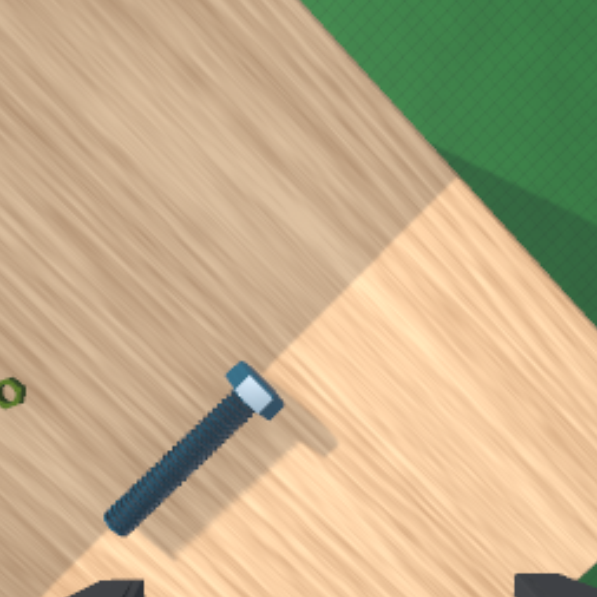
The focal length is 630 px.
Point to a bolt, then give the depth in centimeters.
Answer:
(194,447), 27.2 centimeters

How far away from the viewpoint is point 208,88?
0.297 meters

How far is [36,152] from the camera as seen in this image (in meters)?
0.293

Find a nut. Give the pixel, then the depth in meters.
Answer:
(17, 392), 0.281 meters

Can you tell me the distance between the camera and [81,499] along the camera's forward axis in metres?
0.287

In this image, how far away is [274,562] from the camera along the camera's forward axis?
11.40 inches

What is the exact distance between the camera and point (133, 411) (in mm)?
290

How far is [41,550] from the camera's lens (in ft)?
0.935

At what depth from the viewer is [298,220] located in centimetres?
29.6

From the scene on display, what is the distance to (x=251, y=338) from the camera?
29.3cm
